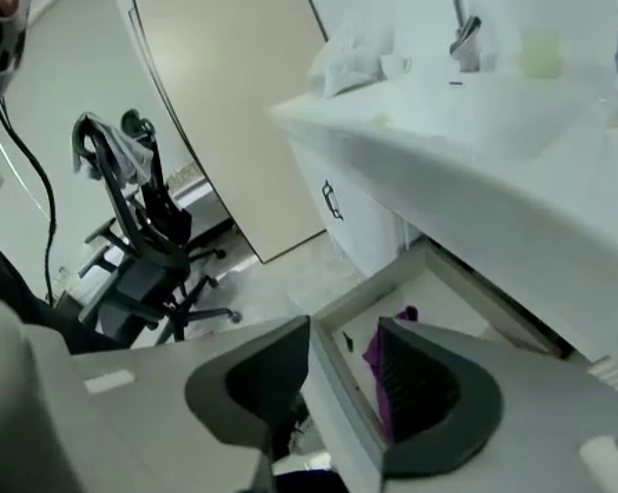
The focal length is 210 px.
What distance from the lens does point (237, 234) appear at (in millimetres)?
1770

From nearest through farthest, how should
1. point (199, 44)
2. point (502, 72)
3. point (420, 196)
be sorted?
point (420, 196) < point (502, 72) < point (199, 44)

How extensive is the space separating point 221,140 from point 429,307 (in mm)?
1146

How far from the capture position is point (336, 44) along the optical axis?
491mm

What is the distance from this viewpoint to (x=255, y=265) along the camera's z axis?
1401 millimetres

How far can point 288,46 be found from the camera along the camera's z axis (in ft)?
2.616

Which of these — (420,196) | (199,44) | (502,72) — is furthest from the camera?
(199,44)

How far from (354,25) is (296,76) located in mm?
523

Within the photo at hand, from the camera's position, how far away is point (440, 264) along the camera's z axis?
28.4 cm

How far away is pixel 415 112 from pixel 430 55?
7.72 inches

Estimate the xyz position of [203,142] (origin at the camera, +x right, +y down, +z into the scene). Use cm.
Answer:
(-56.3, -51.5, 97.7)

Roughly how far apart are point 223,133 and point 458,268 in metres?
1.153

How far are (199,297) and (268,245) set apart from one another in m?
0.629

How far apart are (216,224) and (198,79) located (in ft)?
3.985

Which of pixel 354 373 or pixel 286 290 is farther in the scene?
pixel 286 290

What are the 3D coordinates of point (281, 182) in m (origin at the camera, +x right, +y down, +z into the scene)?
(-0.161, -0.352, 1.146)

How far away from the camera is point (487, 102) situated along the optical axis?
0.274 metres

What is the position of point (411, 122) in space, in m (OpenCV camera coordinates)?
(0.281, -0.350, 0.477)

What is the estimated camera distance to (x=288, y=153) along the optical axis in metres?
1.076

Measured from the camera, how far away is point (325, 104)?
0.549 meters

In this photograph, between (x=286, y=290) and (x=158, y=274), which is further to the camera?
(x=286, y=290)

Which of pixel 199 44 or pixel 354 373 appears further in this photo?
pixel 199 44

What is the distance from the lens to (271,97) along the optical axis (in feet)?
3.025
